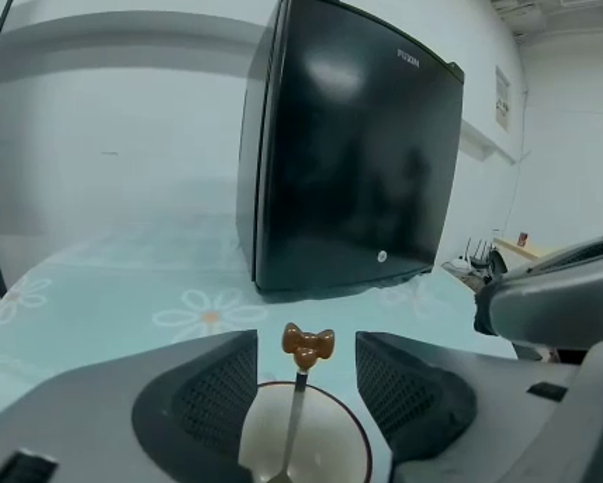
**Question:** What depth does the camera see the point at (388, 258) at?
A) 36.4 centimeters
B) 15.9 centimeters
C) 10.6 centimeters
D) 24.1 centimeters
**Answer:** A) 36.4 centimeters

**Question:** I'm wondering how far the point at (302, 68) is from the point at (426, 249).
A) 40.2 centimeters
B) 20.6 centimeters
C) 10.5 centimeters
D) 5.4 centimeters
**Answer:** A) 40.2 centimeters

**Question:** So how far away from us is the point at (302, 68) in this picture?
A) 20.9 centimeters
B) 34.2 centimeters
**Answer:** A) 20.9 centimeters

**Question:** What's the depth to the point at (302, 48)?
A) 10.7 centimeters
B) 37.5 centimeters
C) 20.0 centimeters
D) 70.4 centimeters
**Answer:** C) 20.0 centimeters

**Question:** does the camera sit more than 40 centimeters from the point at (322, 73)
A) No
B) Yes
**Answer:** A) No

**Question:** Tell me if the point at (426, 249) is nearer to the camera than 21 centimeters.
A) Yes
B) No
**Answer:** B) No

